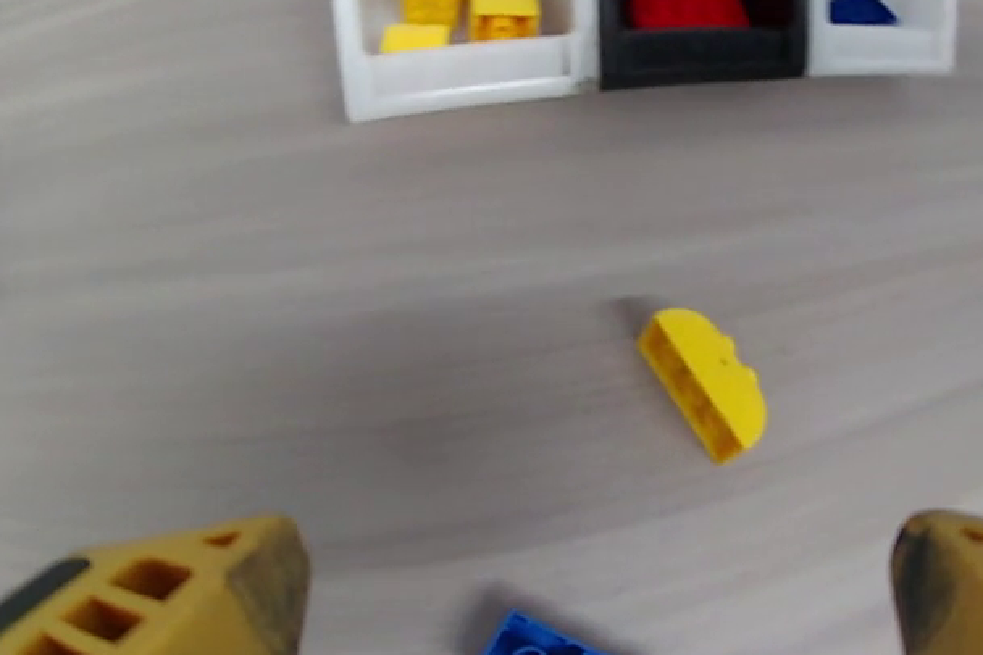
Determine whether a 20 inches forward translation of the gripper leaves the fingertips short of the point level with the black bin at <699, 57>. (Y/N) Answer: N
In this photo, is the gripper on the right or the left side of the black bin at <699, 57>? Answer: left
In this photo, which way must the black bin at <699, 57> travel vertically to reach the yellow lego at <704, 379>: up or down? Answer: down
